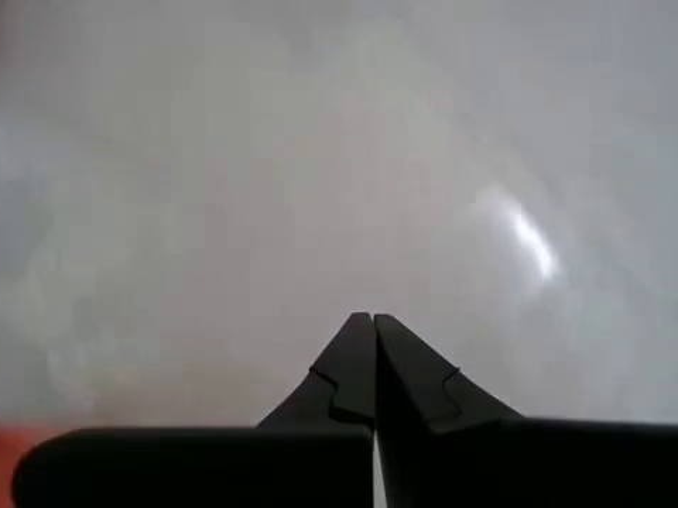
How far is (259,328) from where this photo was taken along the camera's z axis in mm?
274

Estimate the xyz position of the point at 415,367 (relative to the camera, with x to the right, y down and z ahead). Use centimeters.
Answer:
(1.3, 1.9, 7.6)

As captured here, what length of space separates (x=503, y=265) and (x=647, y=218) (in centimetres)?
7.1

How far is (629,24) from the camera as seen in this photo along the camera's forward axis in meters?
0.251

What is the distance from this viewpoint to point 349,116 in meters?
0.289

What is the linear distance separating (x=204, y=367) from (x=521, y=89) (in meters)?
0.250

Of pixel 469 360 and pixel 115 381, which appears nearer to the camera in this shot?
pixel 469 360

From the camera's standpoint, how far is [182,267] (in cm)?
30.0

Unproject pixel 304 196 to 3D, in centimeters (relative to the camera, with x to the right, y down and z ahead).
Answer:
(-2.2, -3.6, 28.5)

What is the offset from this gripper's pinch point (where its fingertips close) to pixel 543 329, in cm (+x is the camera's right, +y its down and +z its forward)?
(9.5, 1.9, 12.0)

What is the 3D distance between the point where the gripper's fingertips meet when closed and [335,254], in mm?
162

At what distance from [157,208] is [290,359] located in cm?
14.8

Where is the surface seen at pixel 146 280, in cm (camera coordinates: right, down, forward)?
(-13.3, 1.8, 30.6)

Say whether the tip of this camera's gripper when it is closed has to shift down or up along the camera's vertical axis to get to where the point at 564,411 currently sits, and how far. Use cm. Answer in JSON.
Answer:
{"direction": "down", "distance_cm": 5.6}

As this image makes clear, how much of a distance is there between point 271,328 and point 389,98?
0.159m

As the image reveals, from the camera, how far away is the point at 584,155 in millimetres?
242

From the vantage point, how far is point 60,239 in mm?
338

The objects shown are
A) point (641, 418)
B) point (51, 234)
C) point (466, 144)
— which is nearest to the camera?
point (641, 418)

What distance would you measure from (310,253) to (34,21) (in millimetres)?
364

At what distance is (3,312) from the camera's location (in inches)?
13.34

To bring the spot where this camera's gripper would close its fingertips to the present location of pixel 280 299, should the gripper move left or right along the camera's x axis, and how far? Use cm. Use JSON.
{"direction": "left", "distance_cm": 4.2}

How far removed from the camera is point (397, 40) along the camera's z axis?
29.2 centimetres

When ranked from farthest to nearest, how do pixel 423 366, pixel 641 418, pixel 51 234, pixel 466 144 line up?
pixel 51 234, pixel 466 144, pixel 641 418, pixel 423 366

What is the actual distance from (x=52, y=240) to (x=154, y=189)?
0.319ft

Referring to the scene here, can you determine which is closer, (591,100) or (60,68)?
(591,100)

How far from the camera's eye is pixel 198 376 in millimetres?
279
